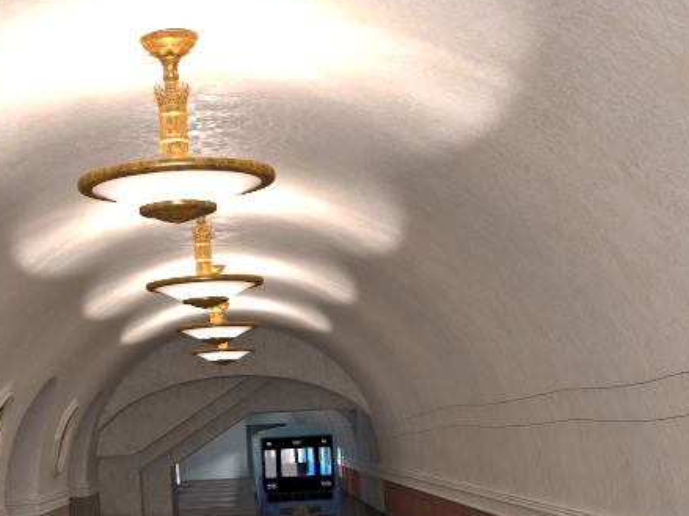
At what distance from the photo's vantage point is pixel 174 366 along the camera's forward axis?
2602cm

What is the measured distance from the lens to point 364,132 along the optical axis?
8863mm

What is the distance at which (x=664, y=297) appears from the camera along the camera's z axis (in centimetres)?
756

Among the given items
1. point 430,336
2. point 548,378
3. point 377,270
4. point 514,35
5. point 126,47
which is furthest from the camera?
point 430,336

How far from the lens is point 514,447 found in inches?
527

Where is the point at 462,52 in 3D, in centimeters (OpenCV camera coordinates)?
(54, -95, 670)

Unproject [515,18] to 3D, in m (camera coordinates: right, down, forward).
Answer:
(0.69, -0.98, 5.99)

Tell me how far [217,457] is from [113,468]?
36.3 m

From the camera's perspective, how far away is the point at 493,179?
334 inches

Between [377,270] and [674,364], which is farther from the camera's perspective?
[377,270]

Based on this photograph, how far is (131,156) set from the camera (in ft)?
32.2

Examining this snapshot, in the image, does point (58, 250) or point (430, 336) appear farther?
point (430, 336)

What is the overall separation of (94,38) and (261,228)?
6792 mm

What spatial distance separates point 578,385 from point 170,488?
19044 mm

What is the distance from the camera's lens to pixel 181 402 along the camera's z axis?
2684 centimetres

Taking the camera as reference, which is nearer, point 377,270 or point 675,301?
point 675,301

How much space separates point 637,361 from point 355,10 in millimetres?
3167

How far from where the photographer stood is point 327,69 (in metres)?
7.68

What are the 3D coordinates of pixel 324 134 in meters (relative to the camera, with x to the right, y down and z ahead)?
(-0.14, -0.80, 9.21)

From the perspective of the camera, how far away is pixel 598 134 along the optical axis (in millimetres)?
6666

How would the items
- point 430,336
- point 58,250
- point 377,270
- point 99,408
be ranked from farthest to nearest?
point 99,408, point 430,336, point 377,270, point 58,250

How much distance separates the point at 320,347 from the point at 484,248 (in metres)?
15.3

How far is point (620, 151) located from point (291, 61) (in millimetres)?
1925
